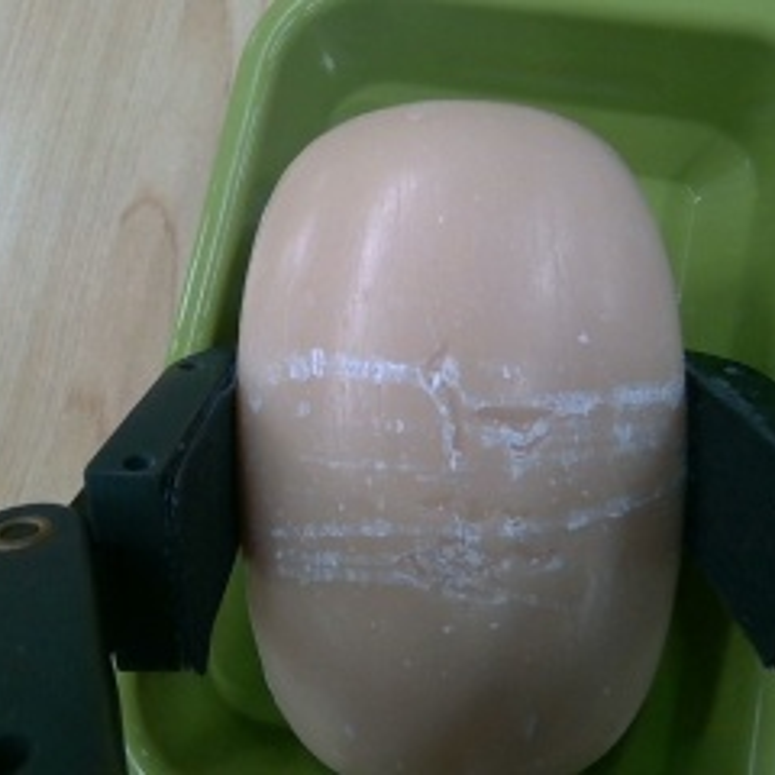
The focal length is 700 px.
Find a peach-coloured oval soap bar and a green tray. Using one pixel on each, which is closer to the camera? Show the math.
Peach-coloured oval soap bar: at (463, 353), depth: about 7.5 cm
Green tray: at (724, 88), depth: about 10.8 cm
Comparison: 7.5 < 10.8
Closer to the camera: peach-coloured oval soap bar
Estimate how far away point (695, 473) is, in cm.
8.6
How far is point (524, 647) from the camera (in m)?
0.074
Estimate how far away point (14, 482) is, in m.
0.143
